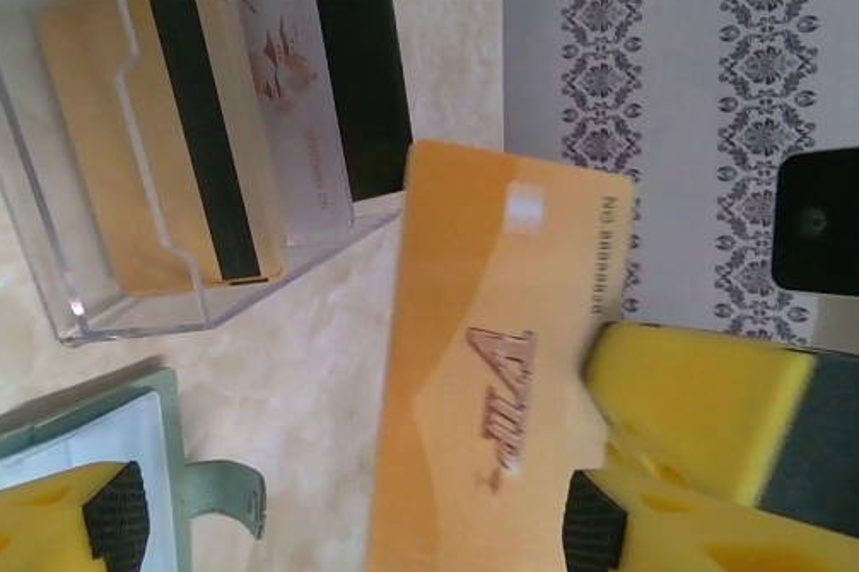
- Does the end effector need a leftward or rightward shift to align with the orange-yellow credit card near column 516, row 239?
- right
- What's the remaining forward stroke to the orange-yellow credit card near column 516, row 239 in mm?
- ~51 mm
